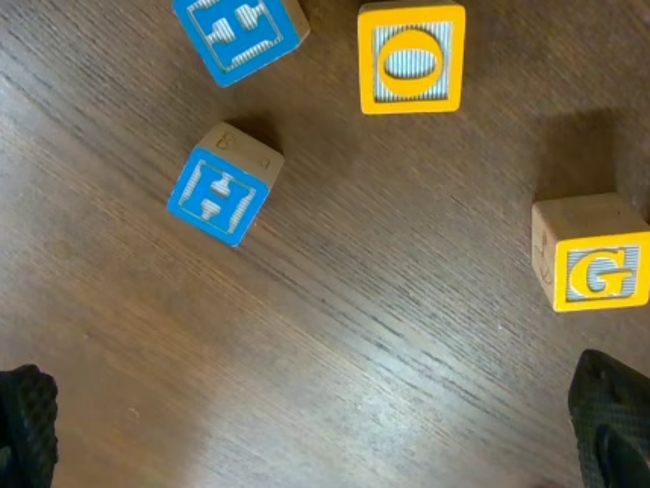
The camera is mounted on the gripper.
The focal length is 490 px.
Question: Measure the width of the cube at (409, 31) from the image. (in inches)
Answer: 1.2 in or so.

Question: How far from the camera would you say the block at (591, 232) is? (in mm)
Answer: Looks like 164 mm.

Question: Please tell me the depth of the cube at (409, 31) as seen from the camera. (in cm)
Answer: The depth is 14.0 cm.

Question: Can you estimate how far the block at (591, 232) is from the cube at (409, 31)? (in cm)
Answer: Roughly 9.2 cm.

